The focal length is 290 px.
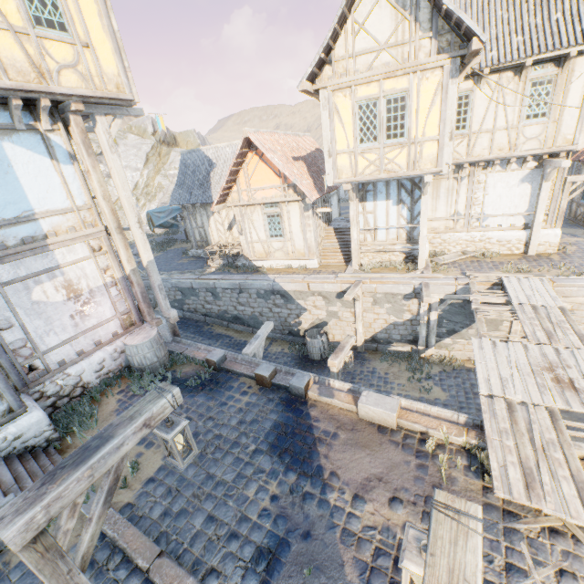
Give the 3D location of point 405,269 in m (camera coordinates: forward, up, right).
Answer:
(12.68, 0.97, 4.93)

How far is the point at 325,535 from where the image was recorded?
427 centimetres

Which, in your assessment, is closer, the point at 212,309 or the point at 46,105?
the point at 46,105

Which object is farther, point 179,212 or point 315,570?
point 179,212

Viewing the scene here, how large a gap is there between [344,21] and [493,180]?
8.40 metres

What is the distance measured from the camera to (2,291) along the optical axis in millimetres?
6250

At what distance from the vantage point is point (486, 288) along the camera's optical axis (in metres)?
10.5

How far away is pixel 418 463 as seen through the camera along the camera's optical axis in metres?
5.04

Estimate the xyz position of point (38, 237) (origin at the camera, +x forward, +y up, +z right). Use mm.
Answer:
(6723, 1250, -5830)

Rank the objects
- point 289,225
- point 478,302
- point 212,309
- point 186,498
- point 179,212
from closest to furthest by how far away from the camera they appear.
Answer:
1. point 186,498
2. point 478,302
3. point 289,225
4. point 212,309
5. point 179,212

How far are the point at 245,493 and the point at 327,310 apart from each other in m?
9.00

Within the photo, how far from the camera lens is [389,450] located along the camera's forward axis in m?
5.32

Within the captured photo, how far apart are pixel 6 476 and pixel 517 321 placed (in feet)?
47.5

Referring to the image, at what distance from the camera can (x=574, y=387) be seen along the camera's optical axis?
18.7 ft

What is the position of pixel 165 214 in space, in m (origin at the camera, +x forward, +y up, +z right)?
(19.84, 5.24, -8.59)

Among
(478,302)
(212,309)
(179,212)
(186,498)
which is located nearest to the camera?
(186,498)

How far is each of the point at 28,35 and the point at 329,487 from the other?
33.6 feet

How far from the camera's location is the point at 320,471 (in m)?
5.14

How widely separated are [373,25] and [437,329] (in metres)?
10.5

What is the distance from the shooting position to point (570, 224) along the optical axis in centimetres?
1528

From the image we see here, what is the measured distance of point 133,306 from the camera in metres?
8.80

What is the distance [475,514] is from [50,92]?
9368mm

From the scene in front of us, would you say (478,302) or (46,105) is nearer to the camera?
(46,105)
